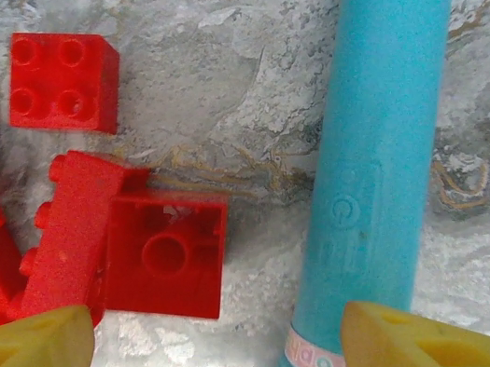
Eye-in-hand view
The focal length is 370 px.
Input: Please give the horizontal and the vertical move that line up the jaws with the red bricks at (63, 81). In cm, please. Use a full sentence.
Output: The end effector points straight at the red bricks at (63, 81) after shifting 5 cm left and 5 cm up.
